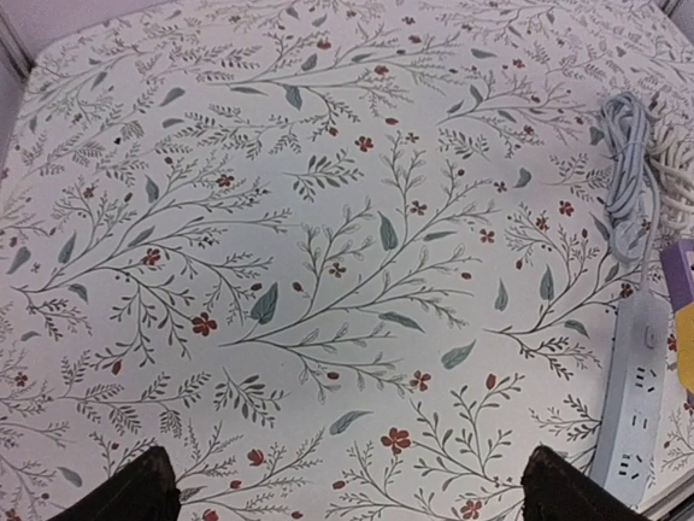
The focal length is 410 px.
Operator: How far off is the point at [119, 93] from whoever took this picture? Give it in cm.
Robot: 38.4 centimeters.
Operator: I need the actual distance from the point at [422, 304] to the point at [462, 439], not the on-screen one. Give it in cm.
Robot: 10.5 centimeters.
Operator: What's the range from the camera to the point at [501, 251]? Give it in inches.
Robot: 12.8 inches.
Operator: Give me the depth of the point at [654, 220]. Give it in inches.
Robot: 13.5 inches.
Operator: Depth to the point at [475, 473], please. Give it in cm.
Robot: 25.7 centimeters.
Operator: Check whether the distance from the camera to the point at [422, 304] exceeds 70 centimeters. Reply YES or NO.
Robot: NO.
